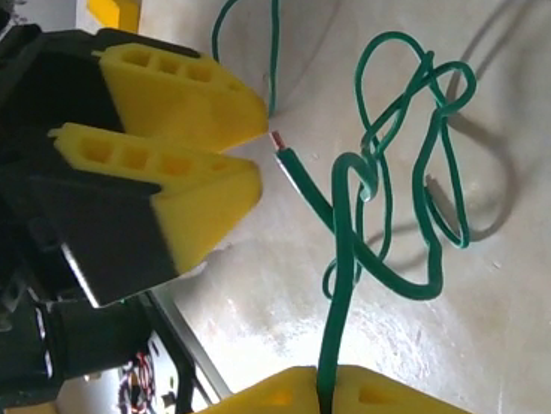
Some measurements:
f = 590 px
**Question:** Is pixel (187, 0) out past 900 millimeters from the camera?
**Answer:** Nope.

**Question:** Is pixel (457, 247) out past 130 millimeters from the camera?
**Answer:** Yep.

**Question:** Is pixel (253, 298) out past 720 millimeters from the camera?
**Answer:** Nope.

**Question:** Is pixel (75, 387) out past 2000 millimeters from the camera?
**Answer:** Nope.

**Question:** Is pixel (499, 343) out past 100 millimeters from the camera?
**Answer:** Yep.

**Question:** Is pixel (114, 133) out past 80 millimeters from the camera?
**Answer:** Yep.

